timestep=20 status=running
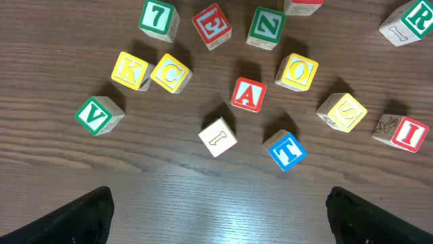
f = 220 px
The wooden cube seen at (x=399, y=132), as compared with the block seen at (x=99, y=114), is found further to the right in the image.
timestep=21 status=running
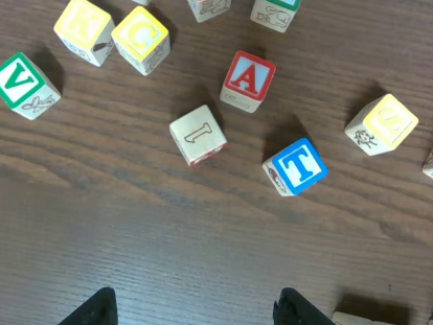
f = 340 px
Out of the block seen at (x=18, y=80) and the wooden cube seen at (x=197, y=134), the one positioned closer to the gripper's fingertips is the wooden cube.
